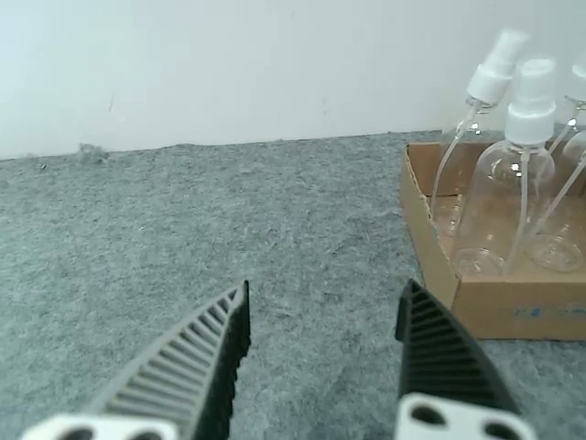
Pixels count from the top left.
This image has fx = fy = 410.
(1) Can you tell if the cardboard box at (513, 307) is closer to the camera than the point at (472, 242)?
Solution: yes
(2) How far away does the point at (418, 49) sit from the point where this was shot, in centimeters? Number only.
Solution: 42.5
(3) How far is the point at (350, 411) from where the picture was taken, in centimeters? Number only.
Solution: 22.2
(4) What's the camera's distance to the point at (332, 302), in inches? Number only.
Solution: 11.1
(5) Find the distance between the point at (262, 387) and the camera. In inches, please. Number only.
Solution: 9.3
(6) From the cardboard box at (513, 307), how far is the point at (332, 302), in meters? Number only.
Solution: 0.108
